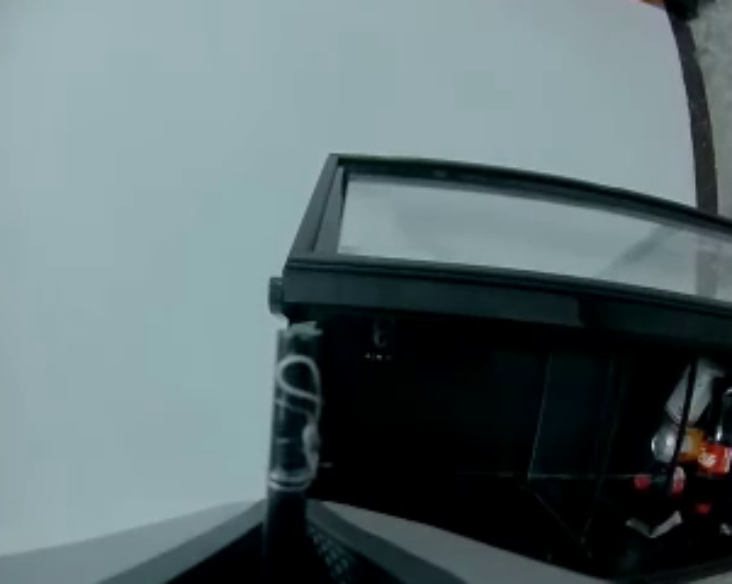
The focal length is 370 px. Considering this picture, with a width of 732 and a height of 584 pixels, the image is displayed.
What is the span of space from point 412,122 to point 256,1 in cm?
47.5

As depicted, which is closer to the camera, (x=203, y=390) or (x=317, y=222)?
(x=317, y=222)

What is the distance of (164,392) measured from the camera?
0.73 metres

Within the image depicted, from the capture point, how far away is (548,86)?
76.8cm

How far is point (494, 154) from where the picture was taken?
763 millimetres

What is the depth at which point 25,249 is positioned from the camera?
71.4 cm

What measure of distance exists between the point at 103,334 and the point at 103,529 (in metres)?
0.57

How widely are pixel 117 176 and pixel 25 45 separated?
2.040 ft

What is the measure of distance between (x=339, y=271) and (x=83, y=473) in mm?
954

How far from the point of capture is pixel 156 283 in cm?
73.4

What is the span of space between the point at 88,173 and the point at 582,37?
4.031ft

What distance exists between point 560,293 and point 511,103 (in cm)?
61.2

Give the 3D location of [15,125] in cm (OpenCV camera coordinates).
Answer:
(-93.5, -50.3, 70.7)

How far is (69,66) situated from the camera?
2.342 feet

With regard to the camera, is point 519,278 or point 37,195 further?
point 37,195

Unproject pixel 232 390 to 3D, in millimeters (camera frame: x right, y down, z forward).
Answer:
(-288, 213, 742)

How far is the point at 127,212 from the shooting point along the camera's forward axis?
2.393 ft

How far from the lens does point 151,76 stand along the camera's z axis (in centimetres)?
72.7

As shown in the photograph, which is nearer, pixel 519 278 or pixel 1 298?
pixel 519 278

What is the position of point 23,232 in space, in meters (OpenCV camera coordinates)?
(-0.881, -0.185, 0.713)

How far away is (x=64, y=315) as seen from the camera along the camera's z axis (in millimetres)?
721
